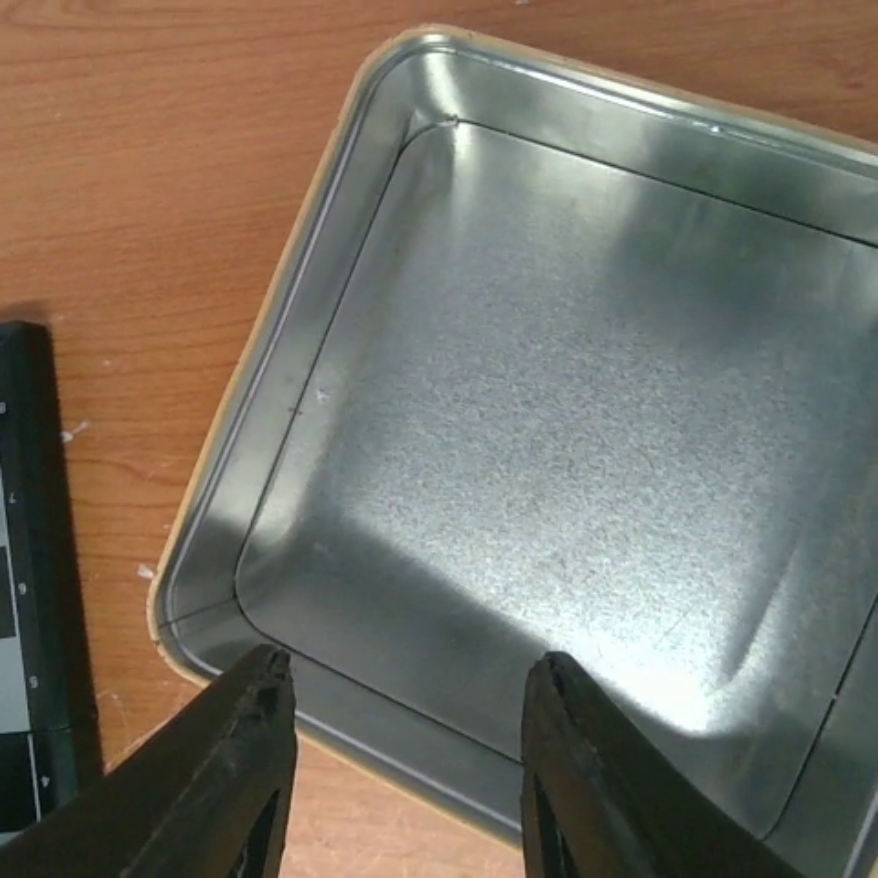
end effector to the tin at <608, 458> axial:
12.3 cm
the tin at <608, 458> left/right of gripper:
right
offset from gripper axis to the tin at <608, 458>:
5.9 cm right and 3.5 cm down
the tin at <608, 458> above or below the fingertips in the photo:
above
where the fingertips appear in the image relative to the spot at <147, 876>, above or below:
above
